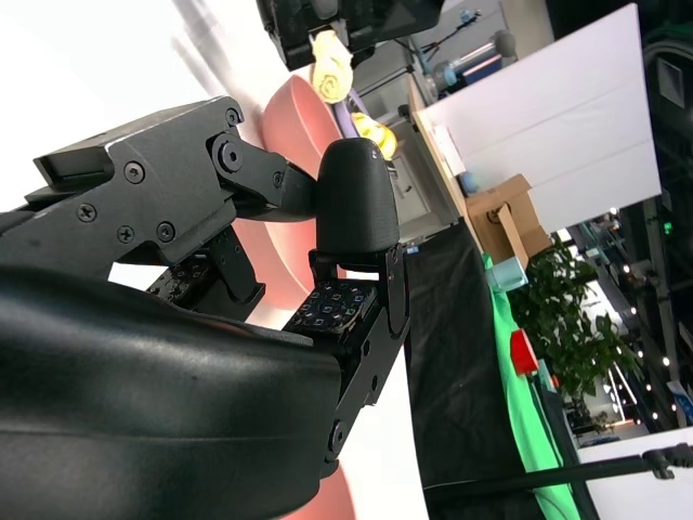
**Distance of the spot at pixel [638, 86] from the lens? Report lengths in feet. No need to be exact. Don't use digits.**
Six feet.

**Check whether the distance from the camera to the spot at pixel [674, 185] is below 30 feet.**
Yes.

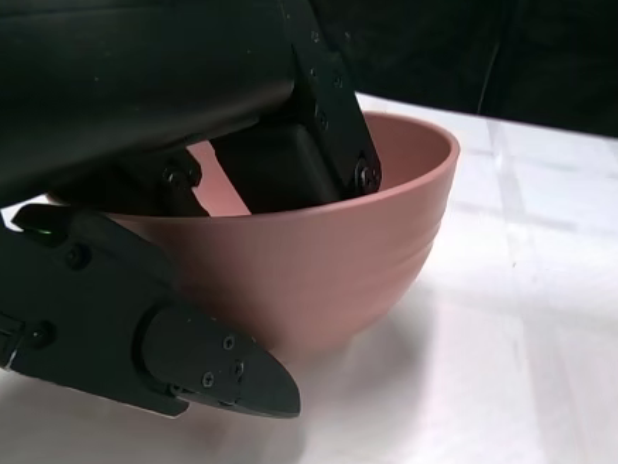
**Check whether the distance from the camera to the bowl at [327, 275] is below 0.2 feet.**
No.

